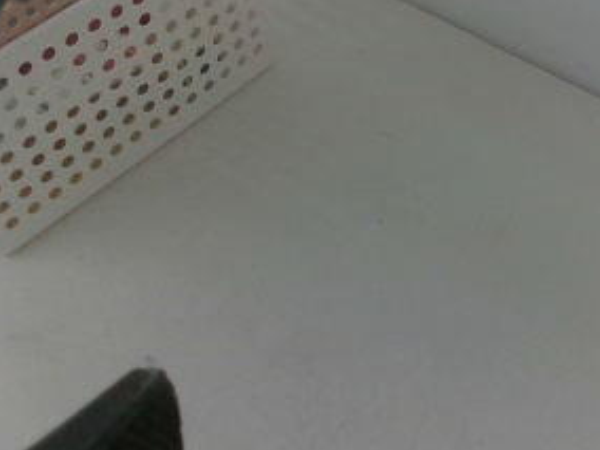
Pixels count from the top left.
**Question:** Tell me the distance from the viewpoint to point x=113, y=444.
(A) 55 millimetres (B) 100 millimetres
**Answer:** B

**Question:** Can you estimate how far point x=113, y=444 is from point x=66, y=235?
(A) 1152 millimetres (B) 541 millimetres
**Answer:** B

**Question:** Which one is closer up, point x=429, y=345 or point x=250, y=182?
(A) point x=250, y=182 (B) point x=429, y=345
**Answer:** B

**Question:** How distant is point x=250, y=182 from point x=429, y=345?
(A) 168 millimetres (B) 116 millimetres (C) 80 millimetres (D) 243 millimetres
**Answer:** A

